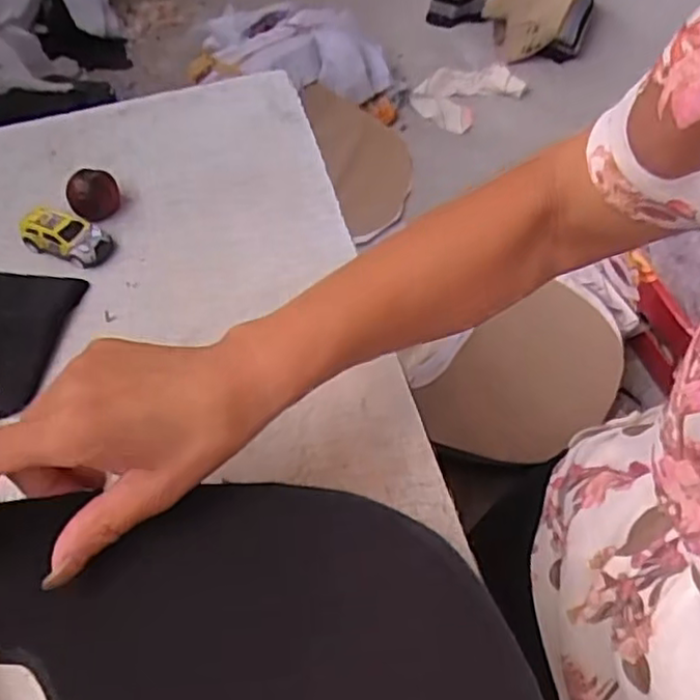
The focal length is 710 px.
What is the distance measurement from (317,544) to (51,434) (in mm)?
120

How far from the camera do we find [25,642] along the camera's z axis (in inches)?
11.71

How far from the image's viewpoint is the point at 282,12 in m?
1.180

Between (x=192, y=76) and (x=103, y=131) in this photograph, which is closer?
(x=103, y=131)

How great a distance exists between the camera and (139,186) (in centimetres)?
53.6

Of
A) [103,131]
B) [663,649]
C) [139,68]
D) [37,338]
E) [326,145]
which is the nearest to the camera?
[663,649]

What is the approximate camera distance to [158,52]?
1.310m

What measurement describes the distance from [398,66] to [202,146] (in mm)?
807

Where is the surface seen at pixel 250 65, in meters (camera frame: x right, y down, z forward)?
(-0.157, -0.448, 1.120)

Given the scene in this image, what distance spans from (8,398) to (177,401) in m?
0.191

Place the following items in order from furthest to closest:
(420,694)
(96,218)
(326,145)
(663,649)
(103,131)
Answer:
(326,145) → (103,131) → (96,218) → (663,649) → (420,694)

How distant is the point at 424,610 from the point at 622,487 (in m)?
0.186

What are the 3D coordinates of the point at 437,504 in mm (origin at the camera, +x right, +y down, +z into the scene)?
(48, 85, 390)

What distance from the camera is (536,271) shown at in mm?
390

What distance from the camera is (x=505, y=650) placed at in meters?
0.291

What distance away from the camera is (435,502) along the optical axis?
391 millimetres

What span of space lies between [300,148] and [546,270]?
0.235 metres

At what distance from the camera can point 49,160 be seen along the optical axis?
1.827ft

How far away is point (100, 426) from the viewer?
11.33 inches

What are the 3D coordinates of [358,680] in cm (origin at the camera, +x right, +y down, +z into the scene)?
(0.3, 13.7, 29.2)

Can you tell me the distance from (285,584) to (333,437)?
0.123m

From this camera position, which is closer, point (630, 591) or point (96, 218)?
point (630, 591)

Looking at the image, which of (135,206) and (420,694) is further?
(135,206)
